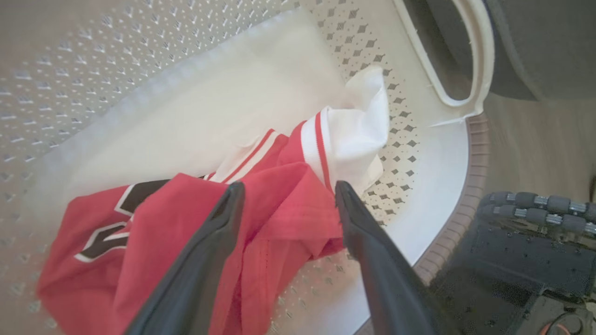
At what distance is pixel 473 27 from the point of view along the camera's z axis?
0.126 meters

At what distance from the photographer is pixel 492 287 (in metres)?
0.276

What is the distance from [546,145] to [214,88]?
718 mm

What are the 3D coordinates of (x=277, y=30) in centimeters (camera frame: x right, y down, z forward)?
(-1.6, -11.4, 19.7)

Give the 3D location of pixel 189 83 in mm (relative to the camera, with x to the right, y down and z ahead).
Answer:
(-87, -63, 184)

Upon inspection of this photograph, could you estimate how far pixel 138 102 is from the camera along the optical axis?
0.168 m

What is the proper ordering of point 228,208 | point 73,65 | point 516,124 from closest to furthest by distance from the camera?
point 228,208
point 73,65
point 516,124

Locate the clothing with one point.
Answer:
[154,219]

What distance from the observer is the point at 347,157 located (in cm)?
15.3

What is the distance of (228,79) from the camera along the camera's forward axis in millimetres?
198

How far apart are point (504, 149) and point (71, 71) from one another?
2.030ft

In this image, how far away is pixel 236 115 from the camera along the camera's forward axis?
0.669 ft

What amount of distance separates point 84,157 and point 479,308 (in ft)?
1.403

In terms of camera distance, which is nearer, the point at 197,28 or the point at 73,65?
the point at 73,65

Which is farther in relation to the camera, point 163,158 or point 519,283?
point 519,283

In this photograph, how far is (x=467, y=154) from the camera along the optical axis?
6.42 inches

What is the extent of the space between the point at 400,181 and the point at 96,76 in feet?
0.772

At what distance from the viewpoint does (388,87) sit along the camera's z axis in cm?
19.2
